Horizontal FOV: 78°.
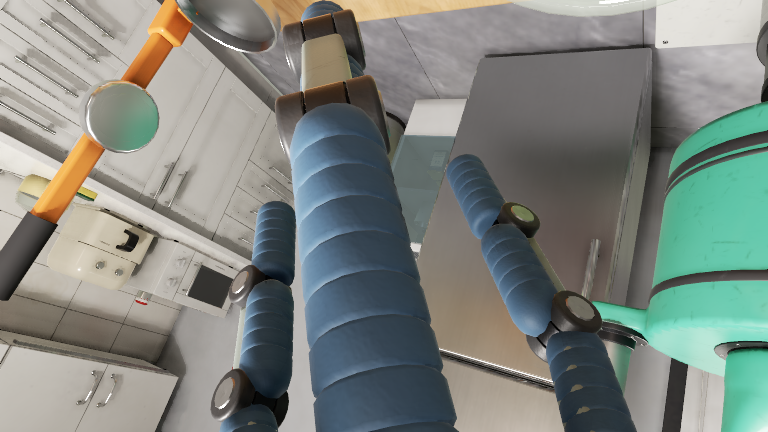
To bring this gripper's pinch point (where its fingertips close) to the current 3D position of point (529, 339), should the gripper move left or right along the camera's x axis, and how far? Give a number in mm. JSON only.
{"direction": "right", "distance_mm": 52}

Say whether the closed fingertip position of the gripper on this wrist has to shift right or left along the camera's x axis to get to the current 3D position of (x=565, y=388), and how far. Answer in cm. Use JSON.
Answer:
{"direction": "right", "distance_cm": 5.4}

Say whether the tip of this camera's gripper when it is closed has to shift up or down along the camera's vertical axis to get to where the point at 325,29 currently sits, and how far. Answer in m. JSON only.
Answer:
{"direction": "up", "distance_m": 0.024}

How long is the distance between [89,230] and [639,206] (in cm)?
216.9

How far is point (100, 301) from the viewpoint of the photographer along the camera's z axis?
2.35 meters

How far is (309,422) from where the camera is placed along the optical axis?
82.14 inches

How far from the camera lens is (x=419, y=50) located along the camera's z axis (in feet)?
6.04

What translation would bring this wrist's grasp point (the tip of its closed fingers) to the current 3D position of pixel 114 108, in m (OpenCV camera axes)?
(-0.250, -0.083, 0.279)

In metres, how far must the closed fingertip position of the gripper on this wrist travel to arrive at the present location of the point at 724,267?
0.48

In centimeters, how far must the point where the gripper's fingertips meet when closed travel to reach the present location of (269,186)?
235.2

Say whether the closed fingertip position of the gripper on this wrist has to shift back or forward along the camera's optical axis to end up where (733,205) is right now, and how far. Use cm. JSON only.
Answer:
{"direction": "forward", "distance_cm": 33.2}

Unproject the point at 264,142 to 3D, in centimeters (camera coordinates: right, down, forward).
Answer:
(-60.1, -37.0, 237.4)

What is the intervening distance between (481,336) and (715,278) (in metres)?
0.83

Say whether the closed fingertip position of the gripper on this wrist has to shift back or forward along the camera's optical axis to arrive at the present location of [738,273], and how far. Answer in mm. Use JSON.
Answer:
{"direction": "forward", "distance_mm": 297}

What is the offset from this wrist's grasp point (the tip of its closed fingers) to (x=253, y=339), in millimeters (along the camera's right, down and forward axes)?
(-31, 58, -32)

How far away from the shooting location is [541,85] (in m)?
1.54

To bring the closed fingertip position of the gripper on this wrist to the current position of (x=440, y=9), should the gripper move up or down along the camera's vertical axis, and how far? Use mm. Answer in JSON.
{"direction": "up", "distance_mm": 237}

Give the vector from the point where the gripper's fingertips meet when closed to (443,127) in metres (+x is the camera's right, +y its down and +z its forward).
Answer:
(0.263, -0.358, 1.843)

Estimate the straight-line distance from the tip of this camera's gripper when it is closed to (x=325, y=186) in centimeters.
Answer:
11.1

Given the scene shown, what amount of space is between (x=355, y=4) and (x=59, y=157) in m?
1.45
